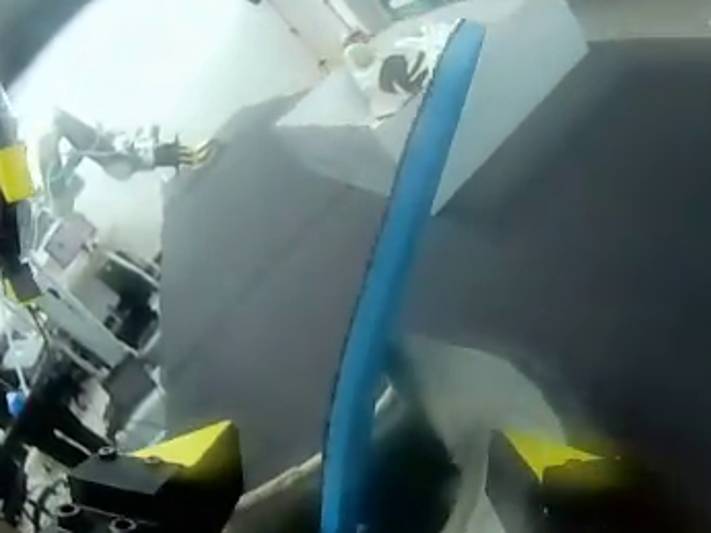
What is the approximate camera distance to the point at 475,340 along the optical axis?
0.269m

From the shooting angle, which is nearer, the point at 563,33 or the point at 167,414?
the point at 563,33

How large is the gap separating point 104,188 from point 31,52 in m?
1.705

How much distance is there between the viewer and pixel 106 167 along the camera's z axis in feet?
4.641

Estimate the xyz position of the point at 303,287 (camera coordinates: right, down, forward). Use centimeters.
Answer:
(-5.5, 2.2, 46.3)

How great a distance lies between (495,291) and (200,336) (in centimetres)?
42.5

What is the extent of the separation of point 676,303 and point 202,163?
1.886 m

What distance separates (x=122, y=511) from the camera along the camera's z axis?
7.0 cm

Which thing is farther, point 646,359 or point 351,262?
point 351,262

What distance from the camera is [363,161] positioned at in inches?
17.09

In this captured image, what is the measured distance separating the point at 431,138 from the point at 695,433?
0.179 m

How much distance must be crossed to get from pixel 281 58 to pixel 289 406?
459.4cm

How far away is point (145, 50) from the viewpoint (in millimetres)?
3604

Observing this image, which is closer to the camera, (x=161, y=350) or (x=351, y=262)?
(x=351, y=262)

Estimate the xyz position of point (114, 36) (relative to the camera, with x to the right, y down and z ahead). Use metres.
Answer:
(-2.422, -2.298, 3.416)

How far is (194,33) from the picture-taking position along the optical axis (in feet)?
12.361

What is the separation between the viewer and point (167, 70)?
3.771 metres

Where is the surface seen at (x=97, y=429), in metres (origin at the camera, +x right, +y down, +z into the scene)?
(-1.988, 1.239, 2.755)

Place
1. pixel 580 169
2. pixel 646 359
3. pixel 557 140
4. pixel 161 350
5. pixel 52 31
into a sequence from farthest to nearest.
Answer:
pixel 52 31 > pixel 161 350 > pixel 557 140 > pixel 580 169 > pixel 646 359

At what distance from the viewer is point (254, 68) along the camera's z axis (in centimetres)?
415.4

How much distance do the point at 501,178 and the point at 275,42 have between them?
452.6cm

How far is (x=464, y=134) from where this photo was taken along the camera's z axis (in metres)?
0.380

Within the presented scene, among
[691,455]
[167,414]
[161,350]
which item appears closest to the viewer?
[691,455]
